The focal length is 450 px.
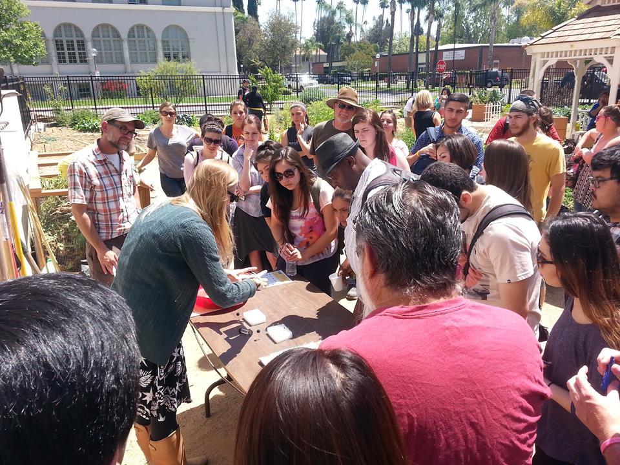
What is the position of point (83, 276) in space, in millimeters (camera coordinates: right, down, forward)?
(-432, 83, 866)

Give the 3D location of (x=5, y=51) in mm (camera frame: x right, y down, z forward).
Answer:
(-15565, -9260, 23188)

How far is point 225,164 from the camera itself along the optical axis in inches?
92.7

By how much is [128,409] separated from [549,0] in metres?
39.0

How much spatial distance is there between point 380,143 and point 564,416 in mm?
2550

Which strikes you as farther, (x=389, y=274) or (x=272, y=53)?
(x=272, y=53)

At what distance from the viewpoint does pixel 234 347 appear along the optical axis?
2.36 m

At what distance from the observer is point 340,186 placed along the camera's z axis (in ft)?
10.0

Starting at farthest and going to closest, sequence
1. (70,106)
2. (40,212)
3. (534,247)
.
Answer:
(70,106), (40,212), (534,247)

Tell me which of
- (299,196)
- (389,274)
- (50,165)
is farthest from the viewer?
(50,165)

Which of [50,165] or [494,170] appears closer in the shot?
[494,170]

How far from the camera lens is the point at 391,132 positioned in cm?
602

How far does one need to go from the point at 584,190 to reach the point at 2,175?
4.87 m

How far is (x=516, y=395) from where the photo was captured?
113 cm

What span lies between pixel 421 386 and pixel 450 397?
7 centimetres

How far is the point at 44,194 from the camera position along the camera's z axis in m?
5.38

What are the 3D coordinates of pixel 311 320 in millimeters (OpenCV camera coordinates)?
(9, 500, 2572)

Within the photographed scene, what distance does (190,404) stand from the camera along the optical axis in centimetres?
341

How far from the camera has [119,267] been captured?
7.40ft

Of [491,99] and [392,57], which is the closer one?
[491,99]

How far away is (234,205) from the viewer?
444cm

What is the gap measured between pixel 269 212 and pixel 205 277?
5.62 feet

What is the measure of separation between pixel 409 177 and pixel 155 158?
452 inches
